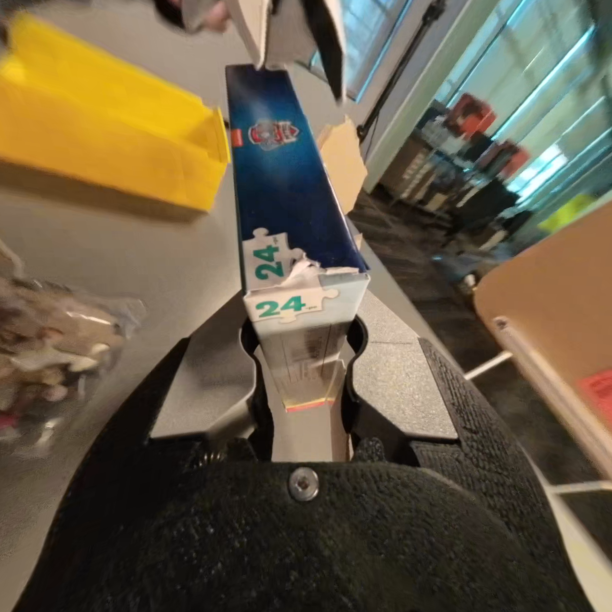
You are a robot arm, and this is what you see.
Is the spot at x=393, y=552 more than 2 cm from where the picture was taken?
Yes
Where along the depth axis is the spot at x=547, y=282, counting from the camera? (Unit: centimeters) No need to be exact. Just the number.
31
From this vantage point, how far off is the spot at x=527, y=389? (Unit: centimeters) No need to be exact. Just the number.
204
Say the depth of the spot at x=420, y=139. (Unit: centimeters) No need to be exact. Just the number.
326
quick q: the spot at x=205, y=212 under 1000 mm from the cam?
Yes
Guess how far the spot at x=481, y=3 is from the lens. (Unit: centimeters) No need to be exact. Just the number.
234
